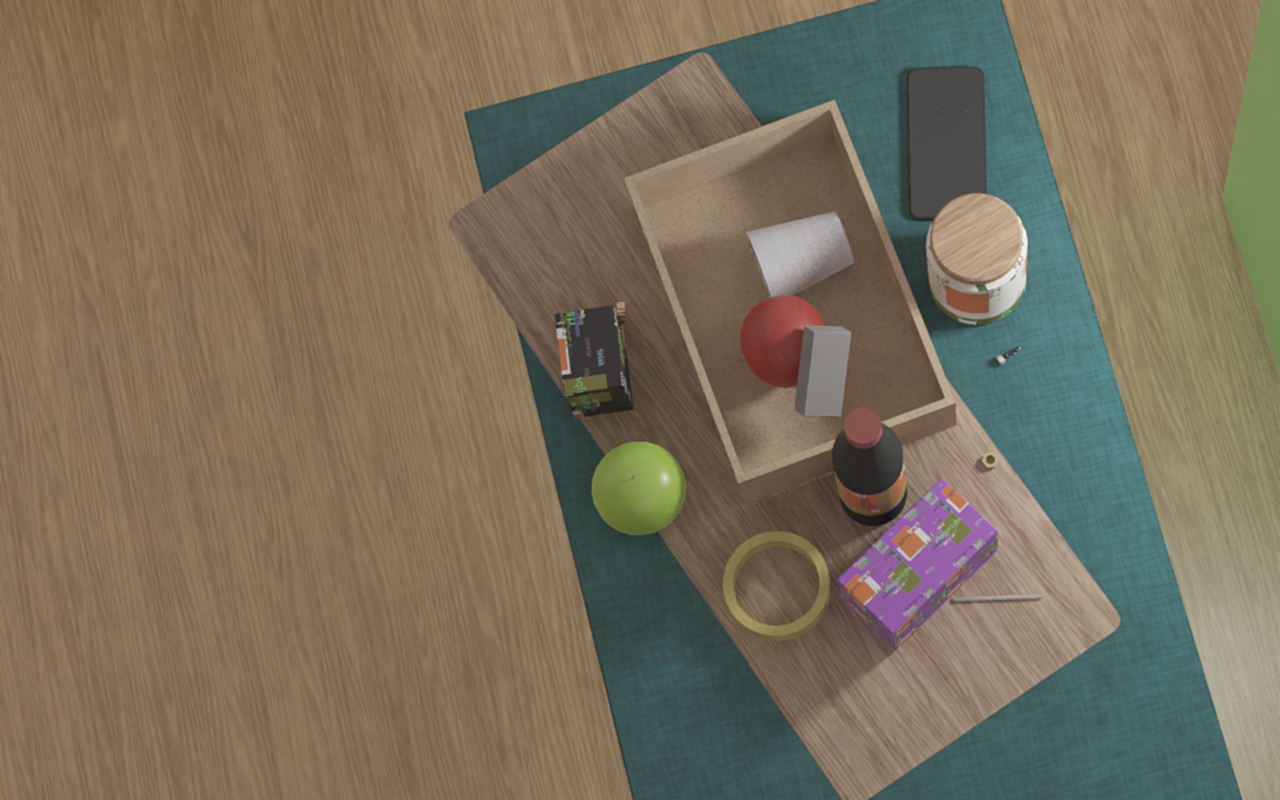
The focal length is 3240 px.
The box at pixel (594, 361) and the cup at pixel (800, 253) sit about 0.21 m from each other.
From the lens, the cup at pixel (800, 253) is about 2.86 m away.
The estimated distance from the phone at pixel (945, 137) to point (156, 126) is 1.38 m.
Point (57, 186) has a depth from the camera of 3.99 m.
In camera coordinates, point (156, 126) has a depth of 4.00 m.
